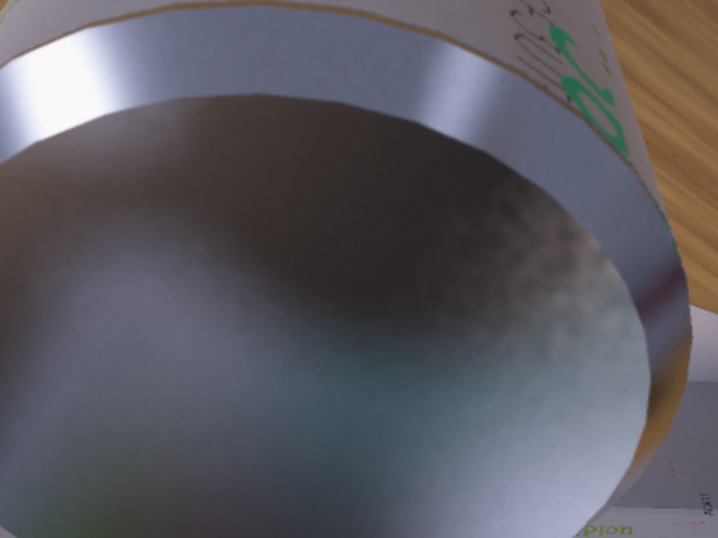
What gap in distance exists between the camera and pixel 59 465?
0.090 metres

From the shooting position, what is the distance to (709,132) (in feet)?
0.681

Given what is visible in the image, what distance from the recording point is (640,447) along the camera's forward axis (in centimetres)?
8.7

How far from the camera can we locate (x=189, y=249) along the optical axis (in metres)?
0.075

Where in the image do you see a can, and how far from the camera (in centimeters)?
(290, 231), 7.4 centimeters

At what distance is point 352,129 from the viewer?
2.69 inches
